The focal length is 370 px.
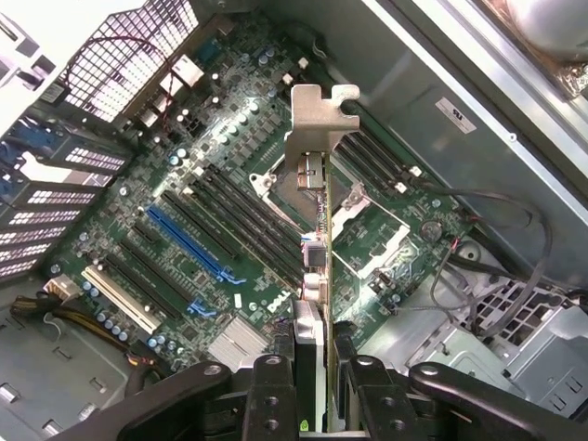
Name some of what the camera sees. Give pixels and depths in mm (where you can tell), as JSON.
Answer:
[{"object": "motherboard", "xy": [136, 193], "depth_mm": 345}, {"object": "gpu", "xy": [316, 230]}]

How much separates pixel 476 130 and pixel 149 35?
235mm

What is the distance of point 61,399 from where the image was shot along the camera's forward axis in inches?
10.13

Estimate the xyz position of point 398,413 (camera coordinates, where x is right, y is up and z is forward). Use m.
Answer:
(0.023, -0.043, 0.081)

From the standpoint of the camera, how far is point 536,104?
1.250 feet

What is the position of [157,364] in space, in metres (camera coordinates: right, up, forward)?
(-0.123, -0.130, 0.326)

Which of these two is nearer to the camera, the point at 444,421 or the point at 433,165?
the point at 444,421

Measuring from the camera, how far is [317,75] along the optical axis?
0.346 m

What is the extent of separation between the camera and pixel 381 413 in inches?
3.18

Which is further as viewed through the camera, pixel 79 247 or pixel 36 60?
pixel 79 247

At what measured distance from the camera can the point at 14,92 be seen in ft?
0.635

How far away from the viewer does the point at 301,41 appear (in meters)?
0.332

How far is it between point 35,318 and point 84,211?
0.100 m

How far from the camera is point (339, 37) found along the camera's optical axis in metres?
0.281

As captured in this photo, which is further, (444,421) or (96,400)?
(96,400)

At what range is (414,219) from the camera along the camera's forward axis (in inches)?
14.02

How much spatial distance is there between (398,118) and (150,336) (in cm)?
30.5

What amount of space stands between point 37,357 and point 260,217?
209 mm
